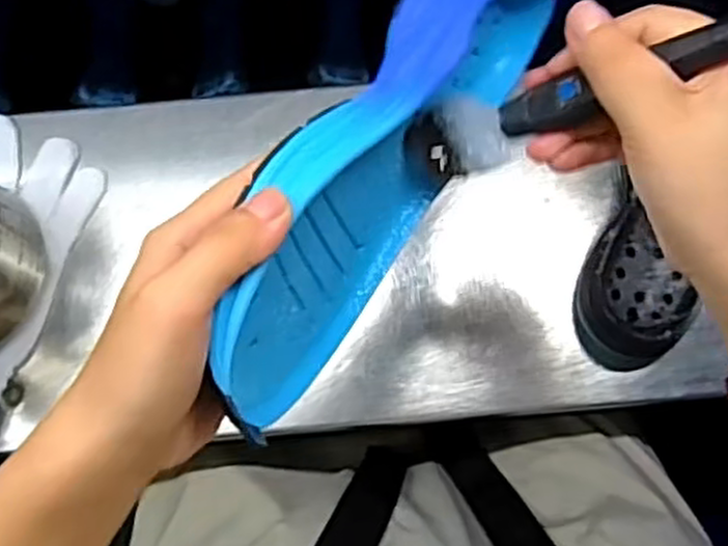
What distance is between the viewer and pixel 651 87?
26.6 cm

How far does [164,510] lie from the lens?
1.926ft

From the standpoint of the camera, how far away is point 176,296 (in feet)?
0.82

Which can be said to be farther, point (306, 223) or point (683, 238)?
point (306, 223)

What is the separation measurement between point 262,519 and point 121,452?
0.968 feet

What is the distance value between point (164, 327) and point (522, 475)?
37.7cm

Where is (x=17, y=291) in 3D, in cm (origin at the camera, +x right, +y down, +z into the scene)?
(-22.7, 1.0, 53.1)

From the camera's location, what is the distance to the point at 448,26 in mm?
319

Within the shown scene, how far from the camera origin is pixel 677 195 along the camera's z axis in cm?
26.8

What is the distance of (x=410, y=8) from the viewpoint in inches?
12.72

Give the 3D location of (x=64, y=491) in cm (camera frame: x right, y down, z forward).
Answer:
(-9.5, 6.8, 26.5)

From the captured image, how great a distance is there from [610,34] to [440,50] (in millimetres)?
72

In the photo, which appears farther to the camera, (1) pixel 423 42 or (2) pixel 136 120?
(2) pixel 136 120

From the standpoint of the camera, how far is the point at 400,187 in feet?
1.16

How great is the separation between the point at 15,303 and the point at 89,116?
0.15 metres

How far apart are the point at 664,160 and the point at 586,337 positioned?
0.28m

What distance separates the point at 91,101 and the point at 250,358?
416 millimetres

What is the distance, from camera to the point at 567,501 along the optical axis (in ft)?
1.73

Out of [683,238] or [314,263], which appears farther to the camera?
[314,263]

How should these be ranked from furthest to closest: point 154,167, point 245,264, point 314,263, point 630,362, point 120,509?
1. point 154,167
2. point 630,362
3. point 314,263
4. point 120,509
5. point 245,264

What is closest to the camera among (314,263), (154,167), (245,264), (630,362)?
(245,264)

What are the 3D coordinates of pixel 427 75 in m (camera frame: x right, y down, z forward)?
(0.025, -0.079, 0.313)

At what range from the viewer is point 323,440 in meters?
0.62
